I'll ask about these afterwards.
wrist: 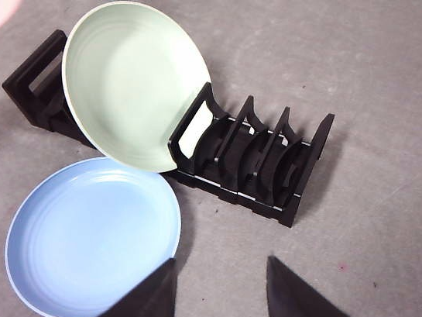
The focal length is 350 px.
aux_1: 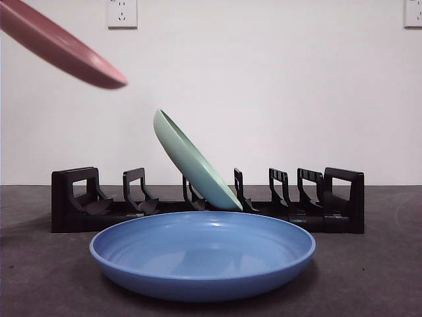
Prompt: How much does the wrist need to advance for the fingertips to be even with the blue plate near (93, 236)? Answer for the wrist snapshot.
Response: about 26.4 centimetres

